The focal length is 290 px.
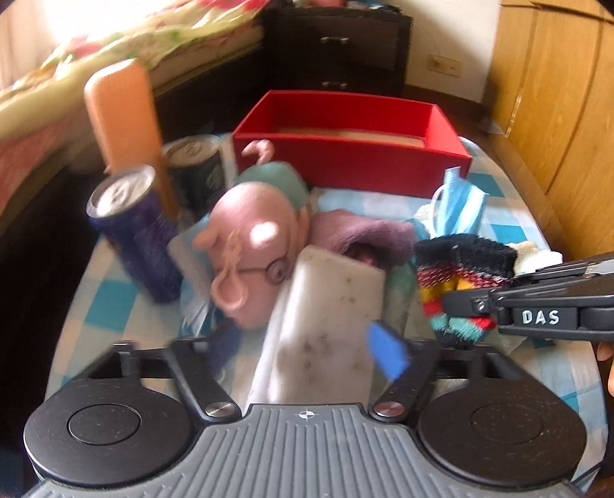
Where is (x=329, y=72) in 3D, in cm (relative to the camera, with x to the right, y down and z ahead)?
(9.0, -71.1, 92.6)

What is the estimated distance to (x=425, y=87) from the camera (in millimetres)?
1170

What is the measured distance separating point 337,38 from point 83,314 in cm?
108.4

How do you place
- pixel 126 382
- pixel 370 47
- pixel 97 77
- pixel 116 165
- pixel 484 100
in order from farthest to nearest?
pixel 484 100
pixel 370 47
pixel 116 165
pixel 97 77
pixel 126 382

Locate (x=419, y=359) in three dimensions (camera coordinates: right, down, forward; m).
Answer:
(0.037, 0.033, 0.084)

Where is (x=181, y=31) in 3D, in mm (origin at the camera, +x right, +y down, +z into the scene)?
(-314, -575, 504)

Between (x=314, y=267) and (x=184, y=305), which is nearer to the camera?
(x=314, y=267)

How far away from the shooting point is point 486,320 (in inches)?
6.13

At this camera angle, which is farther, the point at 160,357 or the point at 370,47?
the point at 370,47

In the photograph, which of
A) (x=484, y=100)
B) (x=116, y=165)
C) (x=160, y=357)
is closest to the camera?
(x=160, y=357)

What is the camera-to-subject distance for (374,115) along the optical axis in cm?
42.3

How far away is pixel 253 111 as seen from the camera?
0.35m

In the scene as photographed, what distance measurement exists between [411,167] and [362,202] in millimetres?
73

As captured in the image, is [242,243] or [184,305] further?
[184,305]

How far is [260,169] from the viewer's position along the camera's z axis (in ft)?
0.81

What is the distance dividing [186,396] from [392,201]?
31.5 cm

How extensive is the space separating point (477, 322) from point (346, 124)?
39.1 centimetres

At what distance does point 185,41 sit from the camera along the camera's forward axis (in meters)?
0.49

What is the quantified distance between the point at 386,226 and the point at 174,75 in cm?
62.8

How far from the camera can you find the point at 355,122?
1.432ft

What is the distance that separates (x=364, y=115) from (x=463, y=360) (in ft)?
1.45

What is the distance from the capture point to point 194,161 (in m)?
0.23

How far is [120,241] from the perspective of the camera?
6.56 inches
